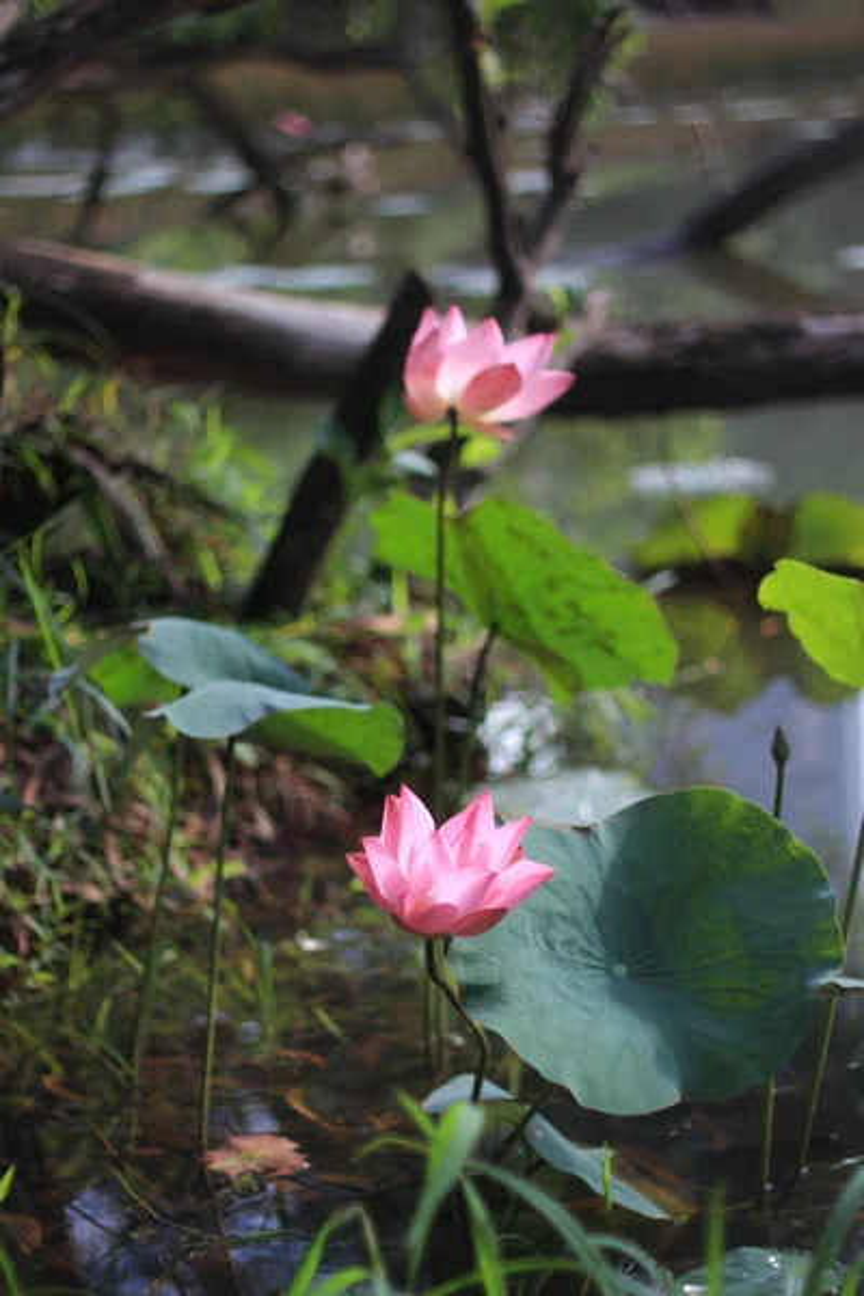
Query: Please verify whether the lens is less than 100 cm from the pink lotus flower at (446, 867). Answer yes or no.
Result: No.
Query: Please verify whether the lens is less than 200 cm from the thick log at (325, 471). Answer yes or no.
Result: No.
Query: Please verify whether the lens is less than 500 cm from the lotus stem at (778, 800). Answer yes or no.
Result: Yes.
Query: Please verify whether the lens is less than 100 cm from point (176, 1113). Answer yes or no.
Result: No.
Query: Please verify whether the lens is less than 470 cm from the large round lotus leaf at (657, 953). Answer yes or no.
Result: Yes.
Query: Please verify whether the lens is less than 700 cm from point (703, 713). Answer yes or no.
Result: Yes.
